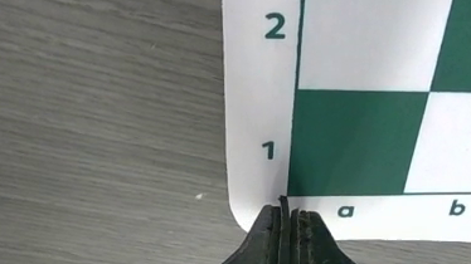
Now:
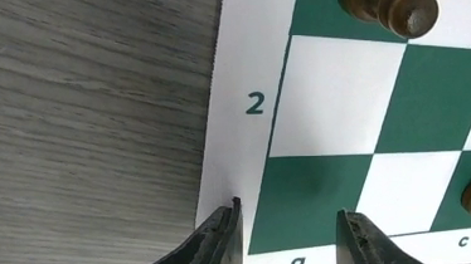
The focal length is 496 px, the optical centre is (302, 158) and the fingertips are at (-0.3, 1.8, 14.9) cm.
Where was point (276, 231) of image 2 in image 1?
[317, 175]
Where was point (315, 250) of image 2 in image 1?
[364, 200]
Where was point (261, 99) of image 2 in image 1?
[281, 22]
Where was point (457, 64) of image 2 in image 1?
out of view
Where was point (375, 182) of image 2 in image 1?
[435, 127]
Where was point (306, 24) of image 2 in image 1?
out of view
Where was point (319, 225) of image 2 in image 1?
[367, 173]
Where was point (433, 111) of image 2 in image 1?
out of view
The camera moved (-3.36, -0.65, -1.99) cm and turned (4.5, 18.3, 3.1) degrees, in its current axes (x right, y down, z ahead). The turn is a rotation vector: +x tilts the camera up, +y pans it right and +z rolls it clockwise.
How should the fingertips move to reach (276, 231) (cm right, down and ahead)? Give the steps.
Match in image 1: (317, 175)
Lens distortion: small
With the camera's turn undone = (317, 175) rotated by (-4.5, -18.3, -3.1) degrees = (156, 220)
Disparity in x = 156 - 276 = -120 px
Pixels from centre = 156 - 302 = -146 px
Depth = (focal length × move right - pixels from centre × move ahead) / disparity = (496 × (-3.36) - (-146) × (-1.99)) / (-120) = (-1666.56 - 290.54) / (-120) = -1957.1 / (-120) = 16.3 cm
Right of the camera = (x - centre x) × depth / focal length = (276 - 302) × 16.3 / 496 = -0.9 cm
Down from the camera = (y - centre y) × depth / focal length = (231 - 158) × 16.3 / 496 = 2.4 cm
From the fingertips = (right, down, depth) - fingertips = (-0.9, 2.4, 16.3) - (-0.3, 1.8, 14.9) = (-0.6, 0.6, 1.4) cm
Between the fingers? maybe
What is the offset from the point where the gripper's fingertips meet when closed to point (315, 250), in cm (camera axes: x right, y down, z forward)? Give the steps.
Match in image 1: (364, 200)
Lens distortion: small
With the camera's turn undone = (364, 200) rotated by (-4.5, -18.3, -3.1) degrees = (207, 241)
Disparity in x = 207 - 315 = -108 px
Pixels from centre = 207 - 302 = -95 px
Depth = (focal length × move right - pixels from centre × move ahead) / disparity = (496 × (-3.36) - (-95) × (-1.99)) / (-108) = (-1666.56 - 189.05) / (-108) = -1855.61 / (-108) = 17.2 cm
Right of the camera = (x - centre x) × depth / focal length = (315 - 302) × 17.2 / 496 = 0.5 cm
Down from the camera = (y - centre y) × depth / focal length = (250 - 158) × 17.2 / 496 = 3.2 cm
From the fingertips = (right, down, depth) - fingertips = (0.5, 3.2, 17.2) - (-0.3, 1.8, 14.9) = (0.8, 1.4, 2.3) cm
Between the fingers? no
